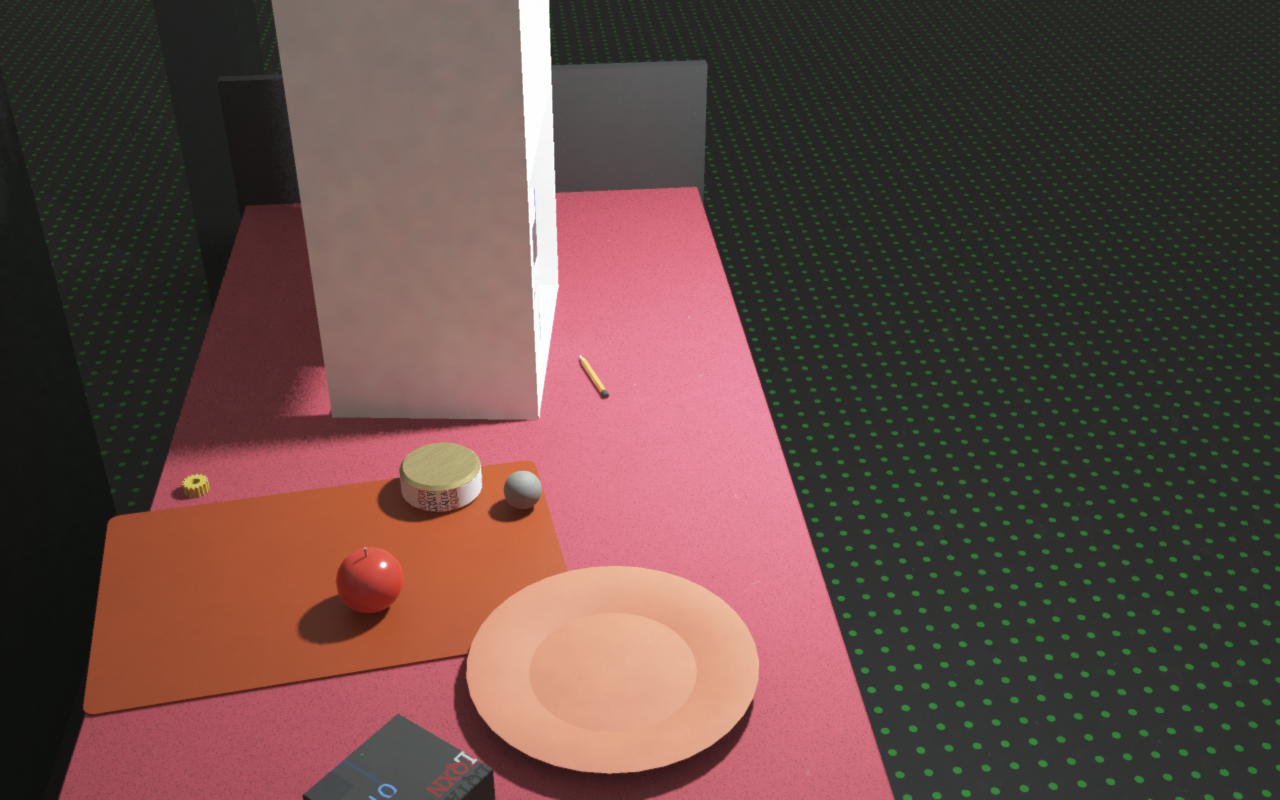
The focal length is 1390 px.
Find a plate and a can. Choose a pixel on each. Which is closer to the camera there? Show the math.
Plate: at (612, 669), depth ≈ 124.5 cm
Can: at (440, 477), depth ≈ 143.5 cm
Compare the depths: 124.5 < 143.5
Answer: plate
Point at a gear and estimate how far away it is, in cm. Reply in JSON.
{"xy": [196, 486], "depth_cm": 146.3}
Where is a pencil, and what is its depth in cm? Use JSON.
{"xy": [594, 378], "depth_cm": 165.2}
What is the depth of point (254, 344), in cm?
173.1
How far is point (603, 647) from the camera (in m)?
1.268
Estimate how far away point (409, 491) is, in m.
1.436
